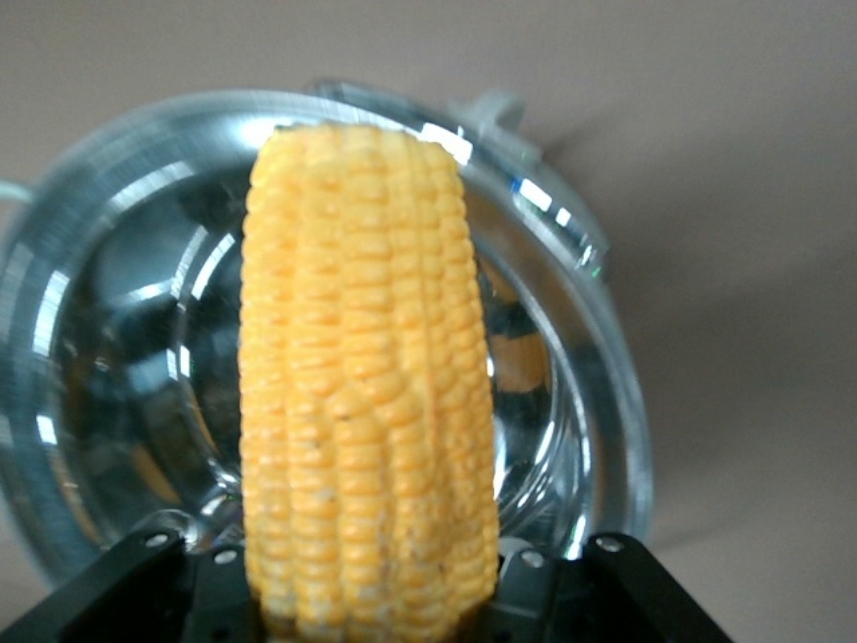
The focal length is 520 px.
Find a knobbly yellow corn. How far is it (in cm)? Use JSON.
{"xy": [364, 389], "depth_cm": 9.7}
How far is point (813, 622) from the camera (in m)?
0.281
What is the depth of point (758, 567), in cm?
28.1
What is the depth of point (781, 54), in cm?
22.7
